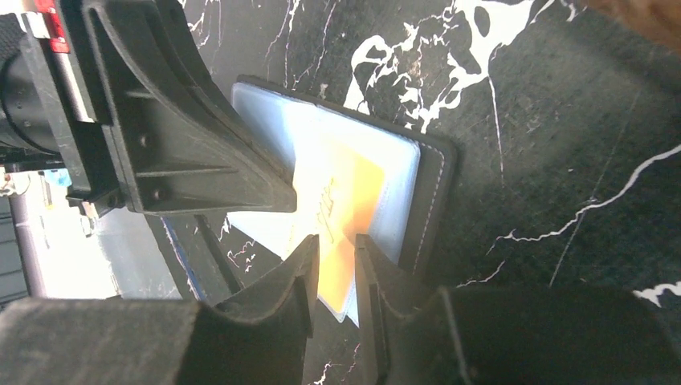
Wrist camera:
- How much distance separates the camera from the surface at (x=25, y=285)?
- ~1.99m
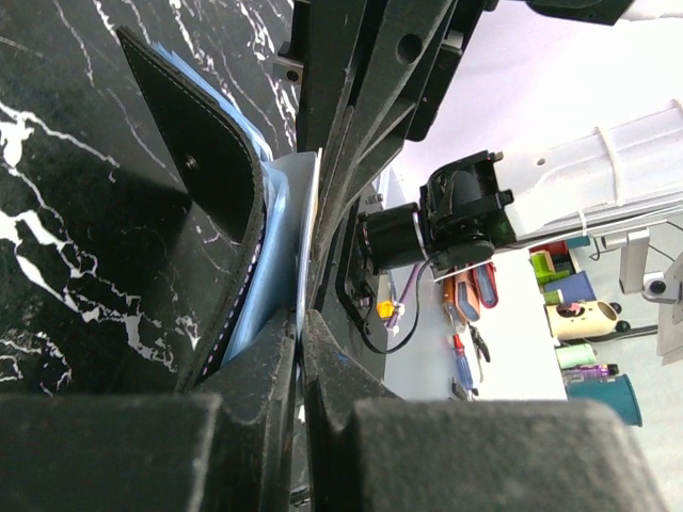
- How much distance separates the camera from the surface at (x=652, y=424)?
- ~2.43m
